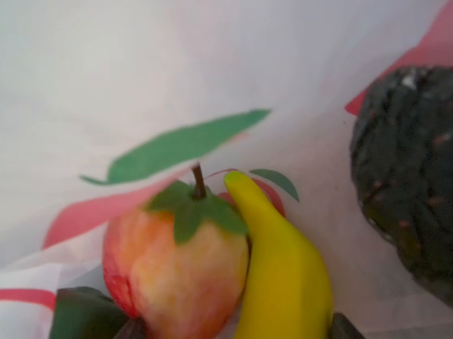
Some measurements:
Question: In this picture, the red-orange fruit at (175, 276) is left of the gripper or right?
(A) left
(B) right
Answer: (A) left

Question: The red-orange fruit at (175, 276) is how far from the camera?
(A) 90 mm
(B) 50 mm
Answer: (A) 90 mm

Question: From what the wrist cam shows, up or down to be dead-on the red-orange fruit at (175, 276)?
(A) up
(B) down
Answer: (A) up

